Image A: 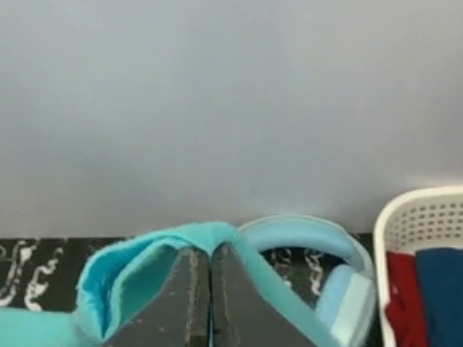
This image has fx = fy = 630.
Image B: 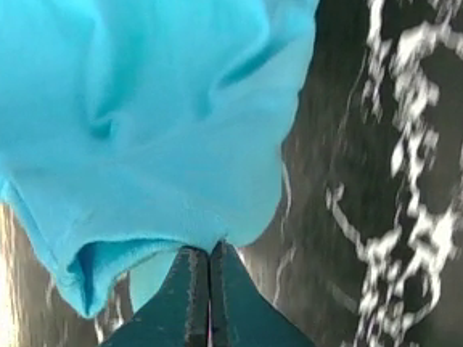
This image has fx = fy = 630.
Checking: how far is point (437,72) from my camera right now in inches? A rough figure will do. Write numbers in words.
Fifteen inches.
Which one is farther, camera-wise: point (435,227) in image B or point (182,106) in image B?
Point (435,227) in image B.
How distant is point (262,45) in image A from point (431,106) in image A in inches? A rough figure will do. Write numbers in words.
Seven inches.
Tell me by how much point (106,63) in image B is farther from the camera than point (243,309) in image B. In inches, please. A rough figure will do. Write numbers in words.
Nine inches.
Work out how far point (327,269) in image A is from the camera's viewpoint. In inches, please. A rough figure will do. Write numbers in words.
Thirty inches.
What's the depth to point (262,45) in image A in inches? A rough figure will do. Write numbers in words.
Twenty-three inches.
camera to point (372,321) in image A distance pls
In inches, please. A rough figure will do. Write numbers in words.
Twenty-five inches.
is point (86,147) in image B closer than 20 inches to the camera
Yes.
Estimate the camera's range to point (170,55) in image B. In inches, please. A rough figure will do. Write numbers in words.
Twelve inches.
